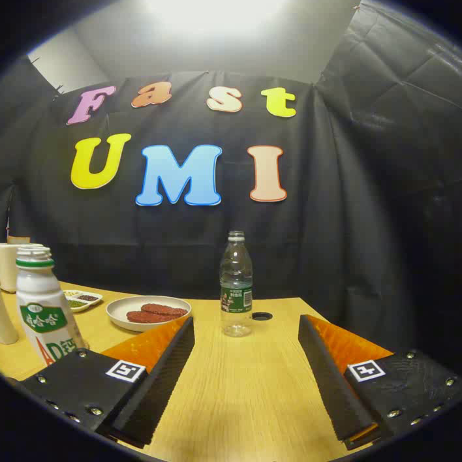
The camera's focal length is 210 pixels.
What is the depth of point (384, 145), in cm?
62.3
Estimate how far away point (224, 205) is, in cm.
83.6
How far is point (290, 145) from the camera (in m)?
0.854
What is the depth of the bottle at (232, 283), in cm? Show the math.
Actual size ≈ 5.8 cm
Edges: (220, 283), (252, 283)
Size in the image = 252 − 220 = 32 px
Distance from the camera = focal length × actual size / size in the image = 210 × 5.8 / 32 = 38.1 cm
